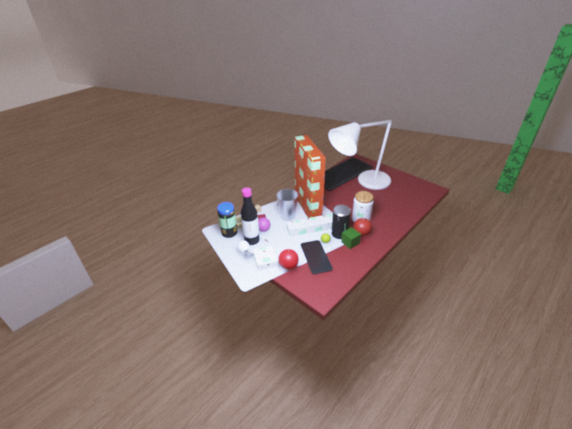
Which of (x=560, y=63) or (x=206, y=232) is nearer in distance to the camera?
(x=206, y=232)

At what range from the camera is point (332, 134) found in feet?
4.397

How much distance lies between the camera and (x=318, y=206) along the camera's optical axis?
1.409 m

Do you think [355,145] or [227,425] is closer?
[355,145]

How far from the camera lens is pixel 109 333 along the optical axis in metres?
1.835

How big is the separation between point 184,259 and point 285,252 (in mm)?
1208

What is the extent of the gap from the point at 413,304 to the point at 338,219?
0.927m

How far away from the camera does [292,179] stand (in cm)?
292.4

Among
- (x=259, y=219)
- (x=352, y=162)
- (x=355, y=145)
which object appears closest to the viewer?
(x=355, y=145)

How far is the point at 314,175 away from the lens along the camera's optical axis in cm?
131.1

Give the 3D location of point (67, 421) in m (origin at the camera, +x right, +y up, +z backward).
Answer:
(-0.917, -0.869, -1.507)

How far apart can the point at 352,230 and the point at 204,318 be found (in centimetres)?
100.5

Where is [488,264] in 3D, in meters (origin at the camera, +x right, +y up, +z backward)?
(1.211, -0.301, -2.147)

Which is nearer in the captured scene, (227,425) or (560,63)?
(227,425)

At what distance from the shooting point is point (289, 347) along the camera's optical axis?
1750 mm

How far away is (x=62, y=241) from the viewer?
1868mm

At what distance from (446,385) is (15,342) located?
208.5 cm

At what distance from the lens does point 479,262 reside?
7.093 ft

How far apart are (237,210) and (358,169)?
1.150m

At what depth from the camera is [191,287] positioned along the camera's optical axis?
2059 millimetres

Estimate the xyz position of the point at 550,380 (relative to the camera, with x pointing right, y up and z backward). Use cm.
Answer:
(117.9, -73.7, -159.9)

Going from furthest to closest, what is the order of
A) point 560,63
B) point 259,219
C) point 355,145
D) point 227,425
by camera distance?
point 560,63, point 227,425, point 259,219, point 355,145

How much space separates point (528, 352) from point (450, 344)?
350 mm
